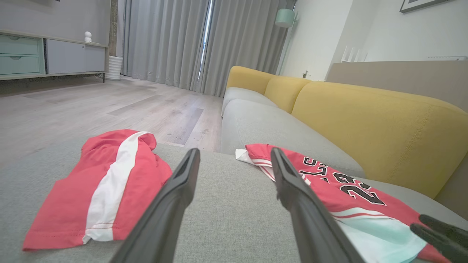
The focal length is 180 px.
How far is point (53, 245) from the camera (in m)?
0.17
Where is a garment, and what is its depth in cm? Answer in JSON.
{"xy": [96, 203], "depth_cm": 19.9}
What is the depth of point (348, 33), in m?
1.66
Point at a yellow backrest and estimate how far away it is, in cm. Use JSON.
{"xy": [400, 130], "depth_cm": 67.2}
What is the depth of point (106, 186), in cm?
21.7
